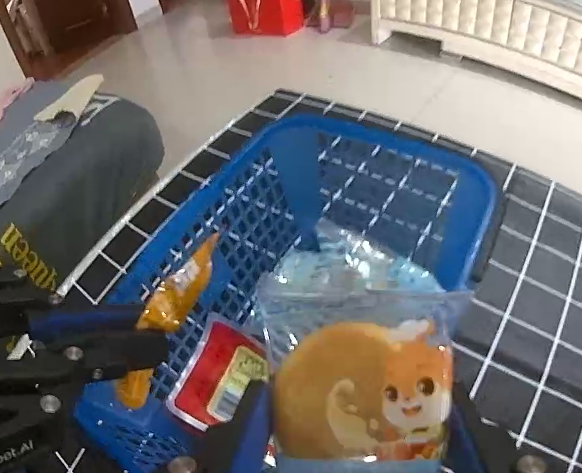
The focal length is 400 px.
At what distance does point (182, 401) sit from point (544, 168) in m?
1.111

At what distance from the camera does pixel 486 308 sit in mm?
294

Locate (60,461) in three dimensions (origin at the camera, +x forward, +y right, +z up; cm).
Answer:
(27.2, -22.0, -18.9)

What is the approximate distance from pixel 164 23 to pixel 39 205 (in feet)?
7.352

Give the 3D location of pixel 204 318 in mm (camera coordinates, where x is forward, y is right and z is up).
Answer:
(283, -65, -59)

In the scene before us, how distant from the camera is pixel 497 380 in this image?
256mm

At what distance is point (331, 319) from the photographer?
11.3 cm

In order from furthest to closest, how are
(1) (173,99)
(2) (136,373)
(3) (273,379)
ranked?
(1) (173,99) → (2) (136,373) → (3) (273,379)

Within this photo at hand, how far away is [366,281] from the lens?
0.214 meters

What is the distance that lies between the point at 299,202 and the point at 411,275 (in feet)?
0.476

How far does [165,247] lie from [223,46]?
5.923 feet

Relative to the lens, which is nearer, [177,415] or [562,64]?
[177,415]

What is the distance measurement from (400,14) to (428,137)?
1234 mm

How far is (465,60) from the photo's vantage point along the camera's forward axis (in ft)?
4.501

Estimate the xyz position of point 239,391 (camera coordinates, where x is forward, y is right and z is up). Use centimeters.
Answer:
(25.5, -3.7, -10.4)

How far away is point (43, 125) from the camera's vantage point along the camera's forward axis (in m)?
0.676

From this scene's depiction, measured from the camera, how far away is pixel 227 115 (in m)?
1.335

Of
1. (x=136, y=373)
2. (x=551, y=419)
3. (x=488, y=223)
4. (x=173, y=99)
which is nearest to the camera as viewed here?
(x=136, y=373)

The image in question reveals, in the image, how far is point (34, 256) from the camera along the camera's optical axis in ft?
1.837

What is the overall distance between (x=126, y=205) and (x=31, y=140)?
0.255 m

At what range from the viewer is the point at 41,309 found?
0.144 metres

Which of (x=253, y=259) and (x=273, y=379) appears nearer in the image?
(x=273, y=379)
